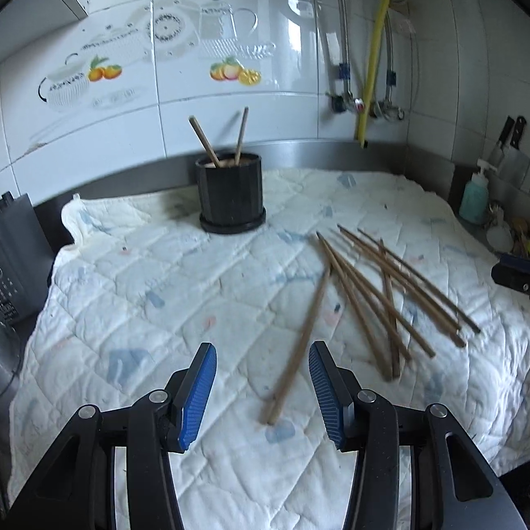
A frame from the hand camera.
Write the position of the black cup relative to the camera as x, y, z, in cm, using the axes x right, y down, z forward. Answer: [-5.2, -13.9, 40.8]
